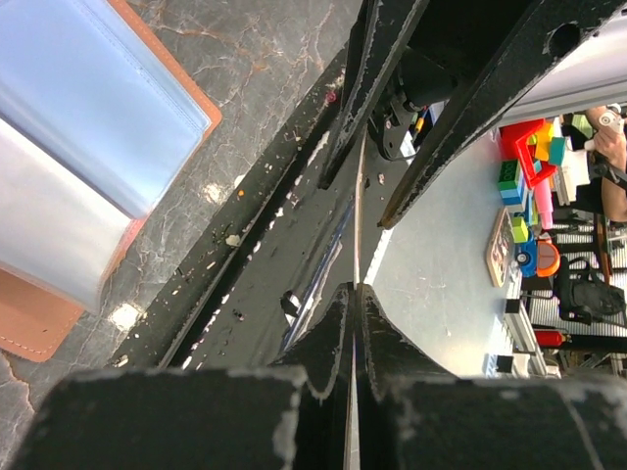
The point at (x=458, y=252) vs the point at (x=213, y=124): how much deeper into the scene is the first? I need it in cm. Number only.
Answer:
30.5
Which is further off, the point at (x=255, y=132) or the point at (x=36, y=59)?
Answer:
point at (x=255, y=132)
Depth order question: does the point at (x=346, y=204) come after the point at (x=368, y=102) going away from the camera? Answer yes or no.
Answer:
Yes
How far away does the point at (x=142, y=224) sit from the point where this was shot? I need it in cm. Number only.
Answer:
22.5
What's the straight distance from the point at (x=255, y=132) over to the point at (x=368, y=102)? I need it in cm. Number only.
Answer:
17.1
